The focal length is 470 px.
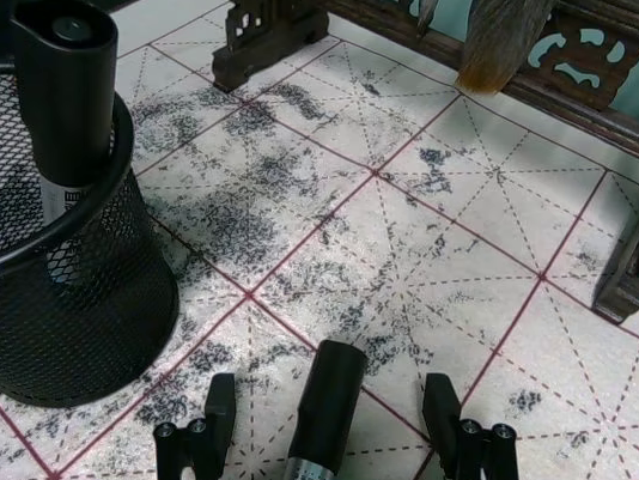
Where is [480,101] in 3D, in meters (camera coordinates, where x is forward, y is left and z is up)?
(0.298, -0.101, 0.088)

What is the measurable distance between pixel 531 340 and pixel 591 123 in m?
0.099

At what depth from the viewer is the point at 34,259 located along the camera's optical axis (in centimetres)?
10.8

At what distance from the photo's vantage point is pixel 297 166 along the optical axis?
0.838 feet

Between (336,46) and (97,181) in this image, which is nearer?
(97,181)

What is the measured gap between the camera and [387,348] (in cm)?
19.6

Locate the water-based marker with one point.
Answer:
[322, 435]

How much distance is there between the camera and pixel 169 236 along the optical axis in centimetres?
22.4

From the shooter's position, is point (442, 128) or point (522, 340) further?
point (442, 128)

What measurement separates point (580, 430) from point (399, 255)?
0.100 m

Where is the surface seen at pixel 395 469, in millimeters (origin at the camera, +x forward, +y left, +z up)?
(169, -27, -83)

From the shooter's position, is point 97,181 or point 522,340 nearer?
point 97,181

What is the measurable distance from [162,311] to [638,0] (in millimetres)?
216

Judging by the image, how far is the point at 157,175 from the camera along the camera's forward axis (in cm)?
24.7

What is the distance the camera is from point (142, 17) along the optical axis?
33.9cm

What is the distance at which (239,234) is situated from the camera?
0.227 metres

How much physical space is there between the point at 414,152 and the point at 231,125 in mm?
106

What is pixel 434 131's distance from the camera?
0.914 feet
